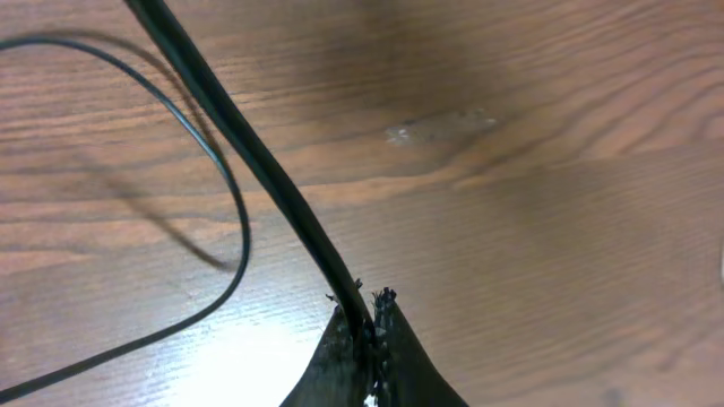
Prompt: Between the surface at (411, 113) and the surface at (689, 72), what's the distance? Answer in inches. Digits only.
Response: 9.5

Prompt: Between the surface at (519, 344) and the surface at (277, 77), what's the distance? Answer in inches. Digits only.
Response: 10.3

Prompt: Between the surface at (601, 170) and the surface at (652, 104), what's the distance? Answer in inches. Digits only.
Response: 2.8

Prompt: Compare the depth of the surface at (277, 77) and the surface at (689, 72). Which is farther?
Response: surface at (689, 72)

Prompt: So how far away from us is the surface at (519, 344) in this picture? Answer in inches. Digits only.
Response: 10.9

Prompt: Range to the surface at (652, 104)? Answer in inches. Digits only.
Response: 11.6

Prompt: Is the surface at (247, 103) farther from the camera than the surface at (601, 170), or is it the other way around?
Response: surface at (601, 170)

Prompt: Please tell me the depth of the surface at (411, 113) as seen from the camera. Answer in inches. Digits only.
Response: 10.3

